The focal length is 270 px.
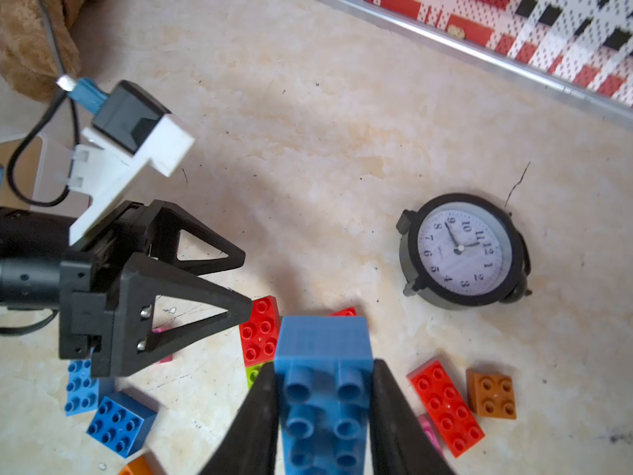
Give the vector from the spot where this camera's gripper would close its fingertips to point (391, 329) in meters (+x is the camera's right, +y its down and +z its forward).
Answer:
(0.075, 0.038, 0.176)

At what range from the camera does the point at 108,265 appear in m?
0.167

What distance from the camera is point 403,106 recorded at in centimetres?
35.0

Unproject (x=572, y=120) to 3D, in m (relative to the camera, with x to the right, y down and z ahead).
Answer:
(0.317, -0.135, 0.323)

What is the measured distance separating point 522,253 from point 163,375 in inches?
14.53

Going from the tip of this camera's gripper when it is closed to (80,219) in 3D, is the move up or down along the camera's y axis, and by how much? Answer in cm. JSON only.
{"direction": "up", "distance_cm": 5.9}

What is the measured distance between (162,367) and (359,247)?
0.240 m

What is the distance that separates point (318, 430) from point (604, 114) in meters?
0.481

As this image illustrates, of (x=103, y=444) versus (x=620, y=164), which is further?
(x=620, y=164)

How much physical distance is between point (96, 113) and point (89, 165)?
0.029m

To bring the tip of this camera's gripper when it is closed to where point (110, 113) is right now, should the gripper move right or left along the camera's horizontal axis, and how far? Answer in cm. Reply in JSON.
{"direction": "left", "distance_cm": 11.4}

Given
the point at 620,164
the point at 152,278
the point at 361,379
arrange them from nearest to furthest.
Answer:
the point at 361,379, the point at 152,278, the point at 620,164

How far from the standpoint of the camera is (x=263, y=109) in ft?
1.212

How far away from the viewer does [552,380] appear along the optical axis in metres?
0.246

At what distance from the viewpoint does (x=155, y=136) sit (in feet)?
0.509

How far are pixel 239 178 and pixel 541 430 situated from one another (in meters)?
0.390

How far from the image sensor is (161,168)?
16.1 centimetres

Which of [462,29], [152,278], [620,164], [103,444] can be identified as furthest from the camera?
[462,29]

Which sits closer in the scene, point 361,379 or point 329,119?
point 361,379

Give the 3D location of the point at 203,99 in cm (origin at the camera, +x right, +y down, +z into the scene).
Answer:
(-16.2, -18.6, 38.4)

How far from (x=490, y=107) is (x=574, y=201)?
143 mm

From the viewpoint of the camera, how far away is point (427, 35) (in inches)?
15.61

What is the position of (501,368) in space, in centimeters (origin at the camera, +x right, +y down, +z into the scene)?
(17.6, 11.6, 25.2)

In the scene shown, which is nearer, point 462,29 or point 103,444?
point 103,444

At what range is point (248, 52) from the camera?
0.403 meters

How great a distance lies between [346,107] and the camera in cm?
35.8

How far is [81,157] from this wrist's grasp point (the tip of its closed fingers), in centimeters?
18.1
